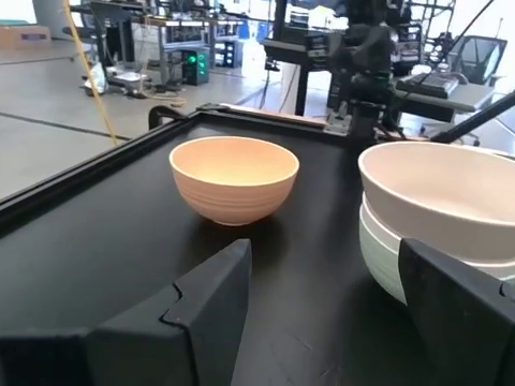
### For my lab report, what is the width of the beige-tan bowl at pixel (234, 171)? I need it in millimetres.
It's about 126 millimetres across.

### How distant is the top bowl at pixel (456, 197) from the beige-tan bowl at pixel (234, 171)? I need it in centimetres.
Estimated: 27.6 centimetres.

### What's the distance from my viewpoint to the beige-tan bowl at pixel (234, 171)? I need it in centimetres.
The beige-tan bowl at pixel (234, 171) sits about 47.1 centimetres away.

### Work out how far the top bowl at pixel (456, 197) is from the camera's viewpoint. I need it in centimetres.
It's 36.0 centimetres away.

